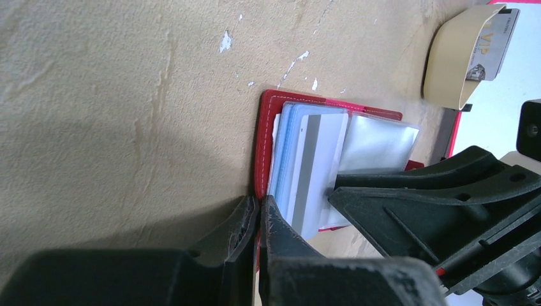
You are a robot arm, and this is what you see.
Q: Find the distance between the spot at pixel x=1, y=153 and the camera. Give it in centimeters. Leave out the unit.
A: 7.1
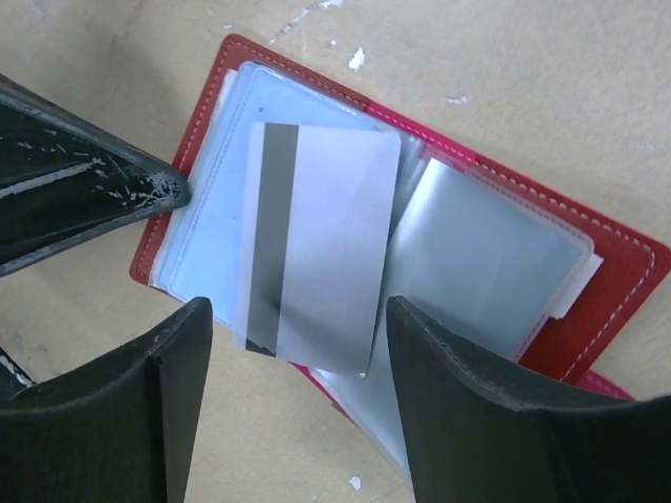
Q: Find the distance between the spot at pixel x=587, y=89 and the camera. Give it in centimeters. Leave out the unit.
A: 14.0
